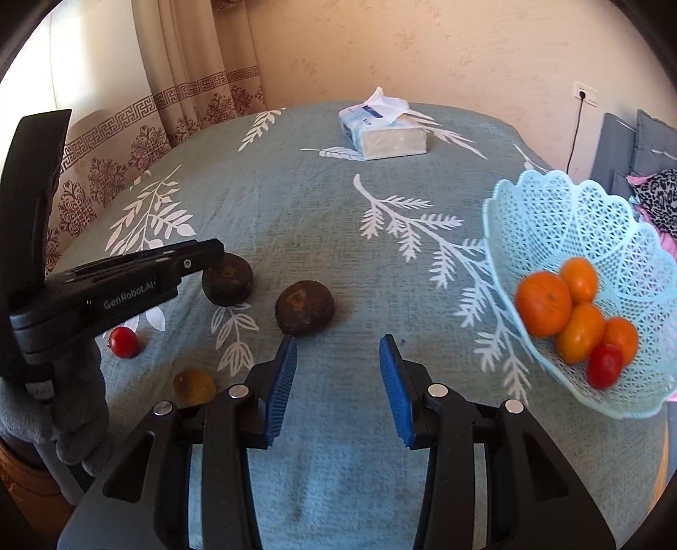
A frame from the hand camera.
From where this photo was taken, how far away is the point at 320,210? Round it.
25 centimetres, roughly.
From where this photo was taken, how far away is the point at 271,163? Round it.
34 centimetres, roughly.
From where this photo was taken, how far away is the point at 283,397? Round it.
9 centimetres, roughly.
